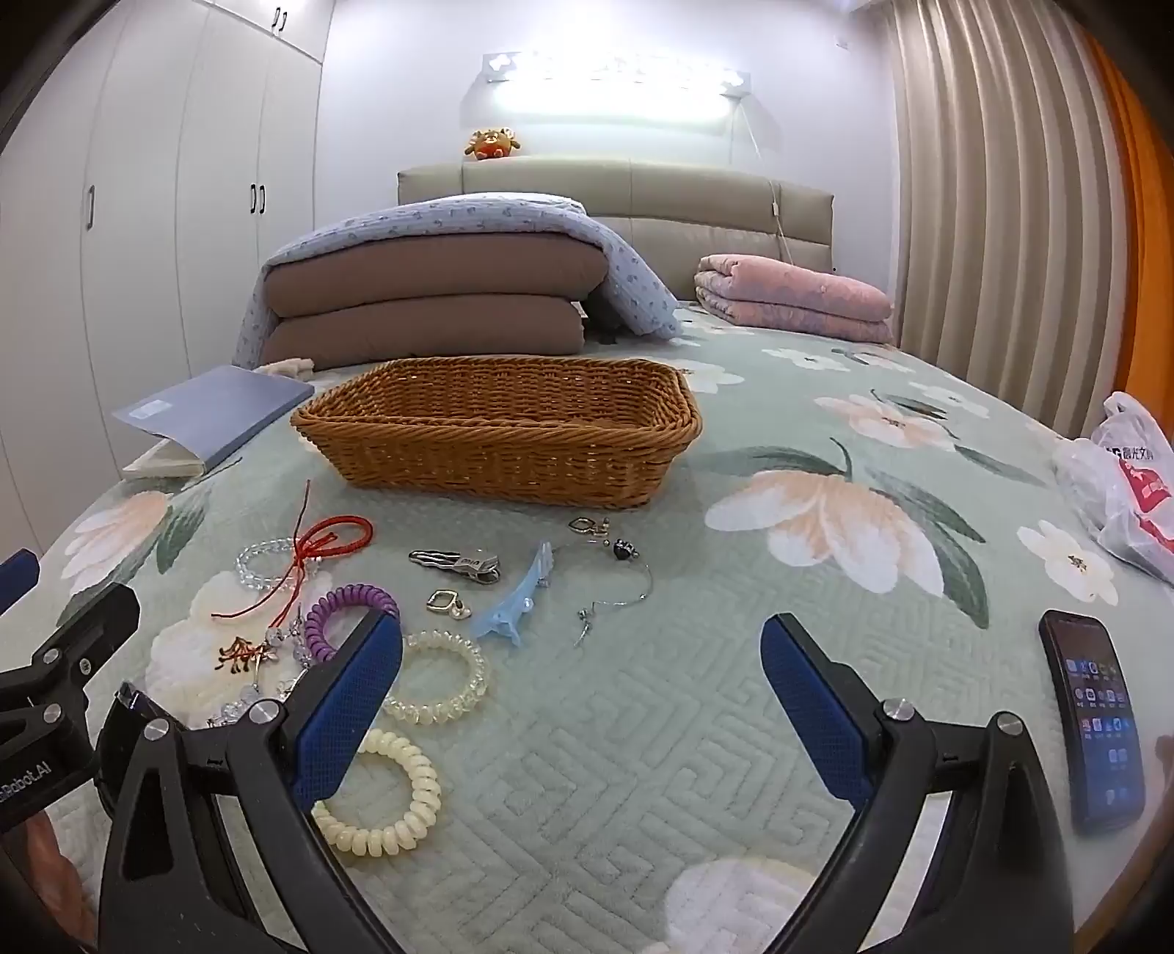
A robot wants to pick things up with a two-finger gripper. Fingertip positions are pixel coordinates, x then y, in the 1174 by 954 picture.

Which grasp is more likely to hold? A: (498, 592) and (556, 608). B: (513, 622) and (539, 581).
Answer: A

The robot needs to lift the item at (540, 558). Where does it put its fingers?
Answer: [[501, 588], [561, 601]]

